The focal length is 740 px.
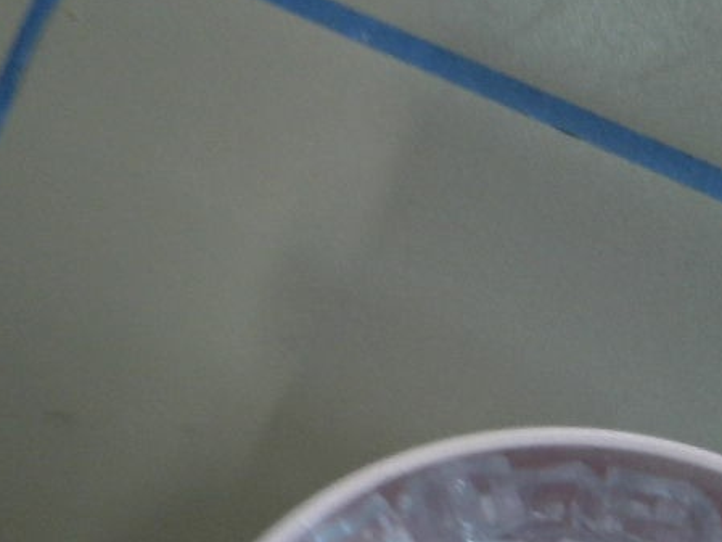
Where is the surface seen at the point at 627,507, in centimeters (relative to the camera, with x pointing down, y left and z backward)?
(6.4, -7.3, -20.2)

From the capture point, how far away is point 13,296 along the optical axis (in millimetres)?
271

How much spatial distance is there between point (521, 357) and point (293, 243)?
0.090m

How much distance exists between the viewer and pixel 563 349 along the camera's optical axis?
25.9 centimetres

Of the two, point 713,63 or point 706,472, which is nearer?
point 706,472

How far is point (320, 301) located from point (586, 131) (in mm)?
110

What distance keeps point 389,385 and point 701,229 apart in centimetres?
11.9

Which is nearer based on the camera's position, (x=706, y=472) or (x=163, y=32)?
(x=706, y=472)

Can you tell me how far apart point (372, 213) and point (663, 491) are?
0.130m

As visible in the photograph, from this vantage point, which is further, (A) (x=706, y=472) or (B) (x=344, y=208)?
(B) (x=344, y=208)

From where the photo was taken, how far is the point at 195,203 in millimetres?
270

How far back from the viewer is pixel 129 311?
0.881 feet

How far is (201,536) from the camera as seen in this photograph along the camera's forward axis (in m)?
0.263

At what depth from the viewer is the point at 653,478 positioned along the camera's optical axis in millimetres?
196

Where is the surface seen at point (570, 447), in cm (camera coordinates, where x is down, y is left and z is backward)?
(4.7, -5.5, -19.5)

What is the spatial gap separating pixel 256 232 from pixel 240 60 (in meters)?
0.063

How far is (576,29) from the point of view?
26.6 centimetres

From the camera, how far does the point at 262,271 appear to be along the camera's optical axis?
10.50 inches

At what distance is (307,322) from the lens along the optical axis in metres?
0.265

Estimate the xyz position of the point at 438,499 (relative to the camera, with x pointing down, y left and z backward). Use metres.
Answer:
(0.064, -0.022, -0.206)

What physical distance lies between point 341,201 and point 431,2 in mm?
77
